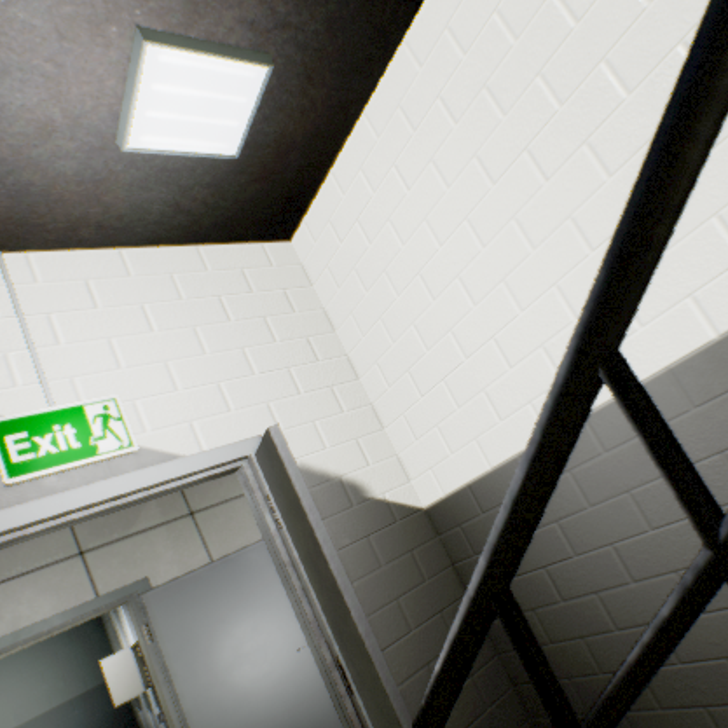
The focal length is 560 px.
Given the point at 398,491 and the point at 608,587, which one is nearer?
the point at 608,587

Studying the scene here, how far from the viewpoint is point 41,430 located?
2386 mm

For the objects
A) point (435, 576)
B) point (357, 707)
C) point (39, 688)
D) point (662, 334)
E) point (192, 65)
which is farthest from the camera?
point (39, 688)

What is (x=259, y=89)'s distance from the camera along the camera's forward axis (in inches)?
96.2

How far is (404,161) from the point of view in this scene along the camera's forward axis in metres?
2.71

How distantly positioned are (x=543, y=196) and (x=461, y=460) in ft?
4.29

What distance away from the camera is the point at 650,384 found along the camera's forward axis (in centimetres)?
192

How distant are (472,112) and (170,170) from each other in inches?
54.7

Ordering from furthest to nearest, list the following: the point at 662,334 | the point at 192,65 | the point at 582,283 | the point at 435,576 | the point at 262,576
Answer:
the point at 262,576 > the point at 435,576 > the point at 192,65 > the point at 582,283 > the point at 662,334

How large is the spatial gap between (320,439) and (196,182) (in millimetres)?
1405

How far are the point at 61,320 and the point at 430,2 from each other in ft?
7.02

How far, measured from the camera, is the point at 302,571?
2547mm

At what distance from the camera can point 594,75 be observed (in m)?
1.91

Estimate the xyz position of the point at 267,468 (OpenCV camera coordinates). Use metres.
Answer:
(-0.43, 0.49, 2.60)

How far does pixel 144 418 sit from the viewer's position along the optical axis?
263cm

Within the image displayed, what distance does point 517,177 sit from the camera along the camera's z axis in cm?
222

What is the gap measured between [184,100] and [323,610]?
2.20 metres

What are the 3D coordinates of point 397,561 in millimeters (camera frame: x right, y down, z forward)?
(180, 1015, 2819)

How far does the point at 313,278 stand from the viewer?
350cm

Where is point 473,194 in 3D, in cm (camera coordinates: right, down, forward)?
(49, -73, 241)

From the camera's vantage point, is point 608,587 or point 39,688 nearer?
point 608,587

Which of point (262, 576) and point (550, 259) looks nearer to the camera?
point (550, 259)

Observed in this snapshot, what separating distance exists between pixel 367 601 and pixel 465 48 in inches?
98.0
